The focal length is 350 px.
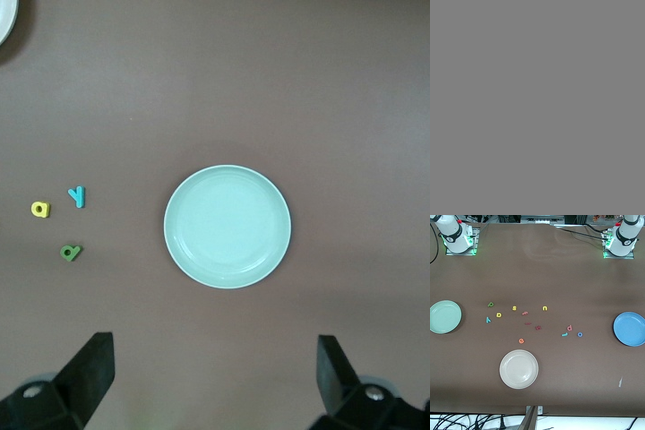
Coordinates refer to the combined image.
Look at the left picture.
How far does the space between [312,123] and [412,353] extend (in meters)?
0.434

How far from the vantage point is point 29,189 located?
0.583 meters

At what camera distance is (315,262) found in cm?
56.3

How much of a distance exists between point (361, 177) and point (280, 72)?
0.206 m

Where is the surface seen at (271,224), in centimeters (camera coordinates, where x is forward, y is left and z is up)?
(55.1, -9.2, -1.6)

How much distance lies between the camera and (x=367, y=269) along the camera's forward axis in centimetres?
55.8

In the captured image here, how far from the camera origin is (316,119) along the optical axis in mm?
524

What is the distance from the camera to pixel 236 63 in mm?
520

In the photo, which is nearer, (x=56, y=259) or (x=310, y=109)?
(x=310, y=109)

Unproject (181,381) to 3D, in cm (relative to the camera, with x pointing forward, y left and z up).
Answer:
(62.3, 5.8, -29.8)

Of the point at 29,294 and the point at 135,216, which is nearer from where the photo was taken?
the point at 135,216

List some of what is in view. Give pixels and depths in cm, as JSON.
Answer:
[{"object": "green plate", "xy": [228, 226], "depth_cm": 56.1}]

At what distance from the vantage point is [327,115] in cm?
52.2

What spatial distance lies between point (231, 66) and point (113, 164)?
0.239 meters

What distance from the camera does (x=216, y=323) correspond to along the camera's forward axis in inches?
23.54

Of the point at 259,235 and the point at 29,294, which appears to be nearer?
the point at 259,235

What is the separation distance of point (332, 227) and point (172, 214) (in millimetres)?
259

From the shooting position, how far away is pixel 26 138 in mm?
569
